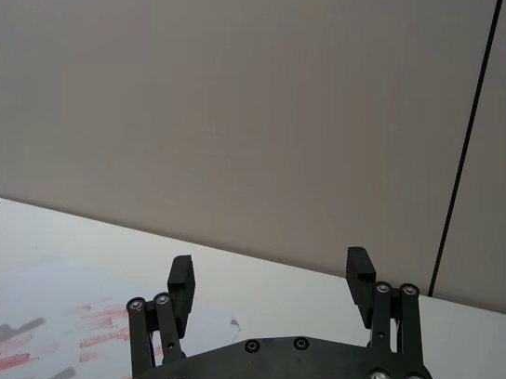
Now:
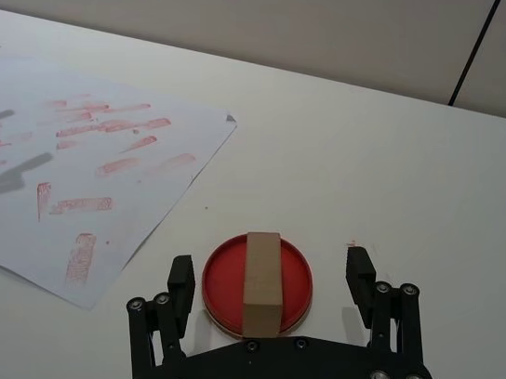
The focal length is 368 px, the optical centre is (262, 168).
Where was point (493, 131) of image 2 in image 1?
[474, 327]
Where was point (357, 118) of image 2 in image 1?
[349, 317]
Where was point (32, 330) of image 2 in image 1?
out of view
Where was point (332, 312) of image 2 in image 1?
out of view
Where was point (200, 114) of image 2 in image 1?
[209, 317]
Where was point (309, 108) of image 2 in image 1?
[305, 306]
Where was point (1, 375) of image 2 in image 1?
out of view
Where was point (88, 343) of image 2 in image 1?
out of view
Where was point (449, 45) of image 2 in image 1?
[421, 248]
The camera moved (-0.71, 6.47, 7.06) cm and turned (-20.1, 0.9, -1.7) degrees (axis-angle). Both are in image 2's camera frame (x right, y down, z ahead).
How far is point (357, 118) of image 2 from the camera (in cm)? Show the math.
Same point in image 1: (349, 317)
Lens distortion: small
With the camera's turn undone = (349, 317) rotated by (20.1, -0.9, 1.7) degrees = (334, 182)
Disparity in y = 182 - 118 = 64 px
Pixels from centre = 182 - 168 = 14 px
Depth = (focal length * move down - pixels from centre * move ahead) / disparity = (368 * 6.47 - 14 * 7.06) / 64 = (2380.96 - 98.84) / 64 = 2282.12 / 64 = 35.7 cm
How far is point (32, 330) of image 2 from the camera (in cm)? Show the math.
Same point in image 1: out of view, so can't triangulate
Estimated depth: about 19.9 cm
